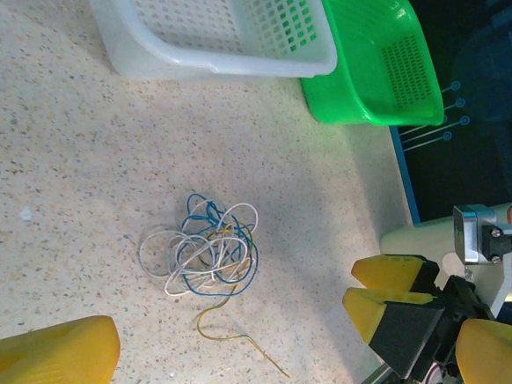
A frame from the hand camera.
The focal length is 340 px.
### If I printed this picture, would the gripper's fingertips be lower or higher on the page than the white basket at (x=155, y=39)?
lower

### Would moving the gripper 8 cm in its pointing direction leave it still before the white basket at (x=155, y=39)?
yep

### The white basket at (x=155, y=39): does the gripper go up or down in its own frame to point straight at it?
up

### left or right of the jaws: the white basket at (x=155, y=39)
left

